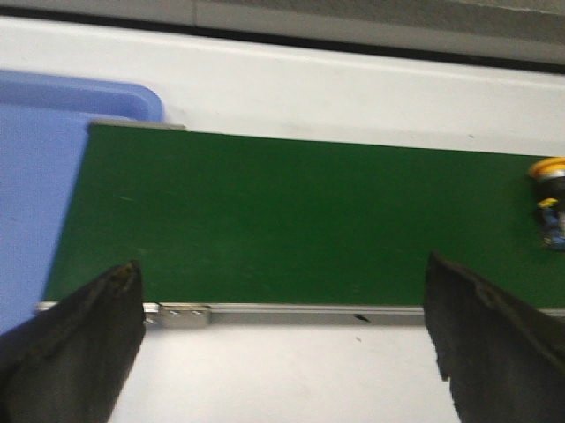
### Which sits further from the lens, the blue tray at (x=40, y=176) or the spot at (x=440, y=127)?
It would be the spot at (x=440, y=127).

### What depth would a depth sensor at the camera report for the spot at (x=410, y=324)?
It's 14.8 in away.

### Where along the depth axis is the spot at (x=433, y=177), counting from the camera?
Estimated at 14.9 in.

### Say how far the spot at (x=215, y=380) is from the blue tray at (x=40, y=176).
roughly 9.1 in

